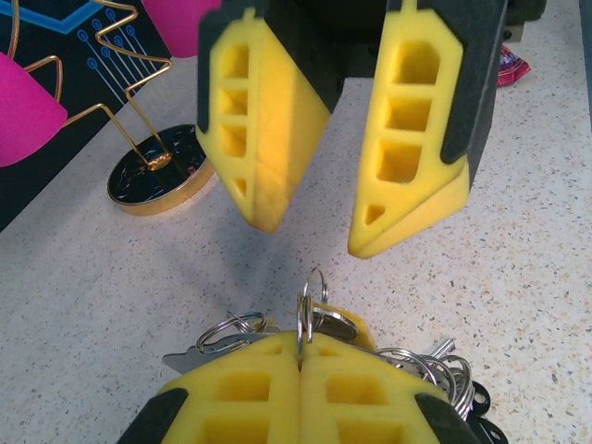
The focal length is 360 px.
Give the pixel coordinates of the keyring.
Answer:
(301, 319)

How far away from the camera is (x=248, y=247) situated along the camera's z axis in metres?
0.365

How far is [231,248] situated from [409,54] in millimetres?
307

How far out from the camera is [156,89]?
678 mm

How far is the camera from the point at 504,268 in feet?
0.900

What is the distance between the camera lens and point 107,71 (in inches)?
25.42

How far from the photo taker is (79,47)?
23.46 inches

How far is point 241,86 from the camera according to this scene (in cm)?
10.8

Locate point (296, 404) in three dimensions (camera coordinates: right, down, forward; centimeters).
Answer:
(0.0, 3.1, 6.1)

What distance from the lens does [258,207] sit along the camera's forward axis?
4.52 inches

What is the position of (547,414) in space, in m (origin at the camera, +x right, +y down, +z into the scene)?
(0.150, 0.115, 0.213)

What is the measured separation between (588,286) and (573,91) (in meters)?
0.230

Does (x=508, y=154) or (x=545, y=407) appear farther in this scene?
(x=508, y=154)

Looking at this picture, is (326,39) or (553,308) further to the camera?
(553,308)

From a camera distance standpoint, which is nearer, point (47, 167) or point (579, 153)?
point (579, 153)

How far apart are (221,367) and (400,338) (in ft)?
0.727

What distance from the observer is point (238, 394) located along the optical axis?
73 mm

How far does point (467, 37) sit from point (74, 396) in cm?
38.6
